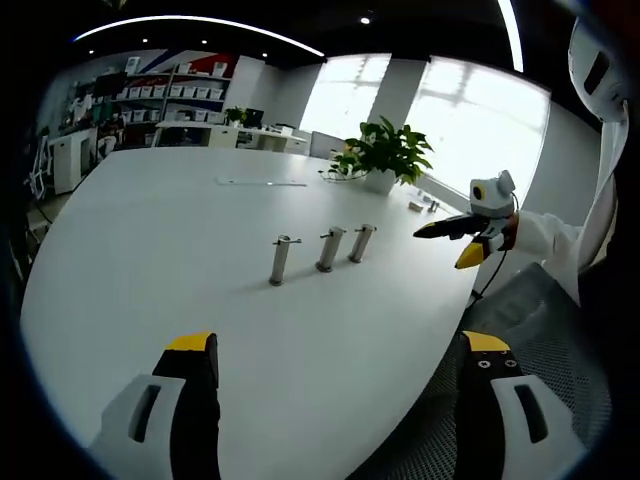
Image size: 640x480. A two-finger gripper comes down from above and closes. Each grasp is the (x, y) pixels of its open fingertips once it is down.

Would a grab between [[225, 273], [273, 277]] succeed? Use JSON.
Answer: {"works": false, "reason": "misses"}

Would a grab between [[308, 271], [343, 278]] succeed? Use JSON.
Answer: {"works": false, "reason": "misses"}

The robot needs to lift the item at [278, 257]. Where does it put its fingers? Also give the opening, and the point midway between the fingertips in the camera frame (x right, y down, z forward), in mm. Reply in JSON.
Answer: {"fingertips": [[266, 269], [296, 249]], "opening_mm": 61, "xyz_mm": [-60, 16, 242]}

